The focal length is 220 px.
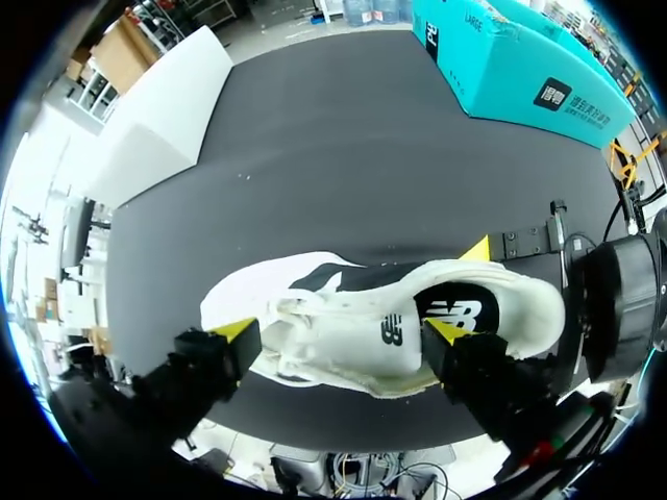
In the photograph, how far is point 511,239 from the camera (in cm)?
12.4

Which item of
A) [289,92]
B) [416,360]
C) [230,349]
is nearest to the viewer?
[230,349]

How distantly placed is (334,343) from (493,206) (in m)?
0.211

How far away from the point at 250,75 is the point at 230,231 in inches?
12.98

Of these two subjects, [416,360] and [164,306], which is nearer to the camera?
[416,360]

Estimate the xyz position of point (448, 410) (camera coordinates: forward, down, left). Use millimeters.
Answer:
(163, 178, -119)

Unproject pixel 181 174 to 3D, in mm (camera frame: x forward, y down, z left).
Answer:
(290, -121, 266)

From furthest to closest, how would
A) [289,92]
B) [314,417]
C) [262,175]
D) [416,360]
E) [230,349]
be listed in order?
[289,92] → [262,175] → [314,417] → [416,360] → [230,349]

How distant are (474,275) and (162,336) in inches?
16.21

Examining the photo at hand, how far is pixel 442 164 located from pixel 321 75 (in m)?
0.237

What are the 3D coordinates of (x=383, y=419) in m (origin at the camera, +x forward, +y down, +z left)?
(0.176, 0.185, -0.048)

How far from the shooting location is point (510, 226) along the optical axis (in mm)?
186

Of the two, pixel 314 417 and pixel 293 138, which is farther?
pixel 293 138

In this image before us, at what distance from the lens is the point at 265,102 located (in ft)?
0.920

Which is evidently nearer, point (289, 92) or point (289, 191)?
point (289, 191)

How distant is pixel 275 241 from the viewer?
23.1cm

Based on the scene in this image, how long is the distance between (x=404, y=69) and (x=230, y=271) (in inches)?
15.08

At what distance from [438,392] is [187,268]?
34.4cm

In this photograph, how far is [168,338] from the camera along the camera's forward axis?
242mm

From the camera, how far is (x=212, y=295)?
0.183 m

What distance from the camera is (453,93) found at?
0.743 ft

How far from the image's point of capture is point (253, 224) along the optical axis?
0.240m

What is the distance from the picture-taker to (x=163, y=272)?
26.2 centimetres
